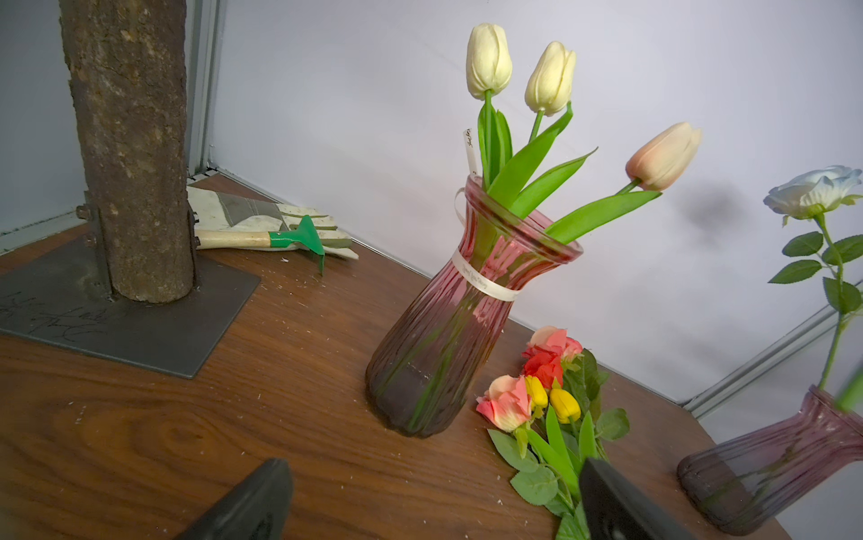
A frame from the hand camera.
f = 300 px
If the ribboned vase were nudged slightly to the left from the camera's view, would the ribboned vase and the tree trunk end up further apart or closer together?
Answer:
closer together
Counting pixel columns from the left edge, does the tree trunk come after the middle column?
Answer:
no
If I tell someone to run a cable straight from the camera to one object, which needs more cable, the tree trunk or the glove?
Answer:
the glove
In the camera image, which way does the gripper travel when it goes straight from the ribboned vase over to the glove: right or left?
Answer:
left
A shout from the camera bounces off each object. Which of the tree trunk or the glove sends its echo back slower?
Answer:
the glove
